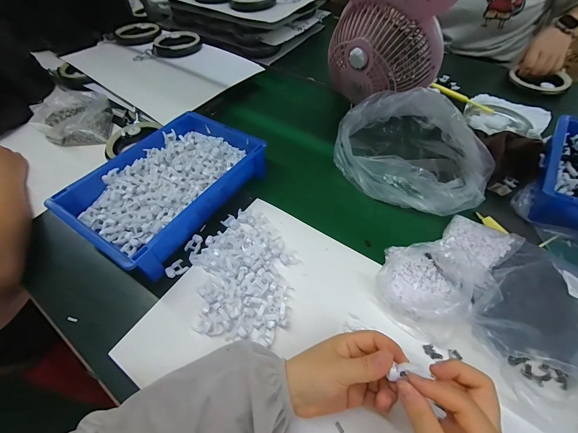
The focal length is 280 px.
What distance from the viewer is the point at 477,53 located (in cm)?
78.8

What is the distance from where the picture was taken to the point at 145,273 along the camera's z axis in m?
0.37

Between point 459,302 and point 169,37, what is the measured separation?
0.92 meters

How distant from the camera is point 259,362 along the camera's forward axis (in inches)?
10.98

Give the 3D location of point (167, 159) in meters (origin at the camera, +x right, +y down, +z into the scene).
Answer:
(-0.224, -0.105, 0.504)

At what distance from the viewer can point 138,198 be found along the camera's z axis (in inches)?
17.75

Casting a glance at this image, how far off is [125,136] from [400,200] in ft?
1.83

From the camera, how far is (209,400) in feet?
0.87

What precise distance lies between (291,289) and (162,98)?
2.197ft

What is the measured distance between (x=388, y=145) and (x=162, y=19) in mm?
894

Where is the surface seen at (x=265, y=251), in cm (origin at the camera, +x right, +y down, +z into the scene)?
(-3.6, 5.2, 41.3)

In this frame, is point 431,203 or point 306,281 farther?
point 431,203

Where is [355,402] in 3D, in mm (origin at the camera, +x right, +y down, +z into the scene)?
(68, 193, 284)

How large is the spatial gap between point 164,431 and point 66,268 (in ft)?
1.20

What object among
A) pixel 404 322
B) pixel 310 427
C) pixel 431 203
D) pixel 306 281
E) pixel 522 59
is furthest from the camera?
pixel 522 59

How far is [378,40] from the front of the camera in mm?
468

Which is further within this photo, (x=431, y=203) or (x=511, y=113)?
(x=511, y=113)

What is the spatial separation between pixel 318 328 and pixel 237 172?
0.917 feet

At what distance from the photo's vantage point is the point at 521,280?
0.34 metres

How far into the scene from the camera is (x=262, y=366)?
0.28 meters

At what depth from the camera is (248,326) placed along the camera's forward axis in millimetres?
361

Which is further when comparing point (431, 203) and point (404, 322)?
point (431, 203)

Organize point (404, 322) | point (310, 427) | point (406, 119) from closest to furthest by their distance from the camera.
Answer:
1. point (310, 427)
2. point (404, 322)
3. point (406, 119)
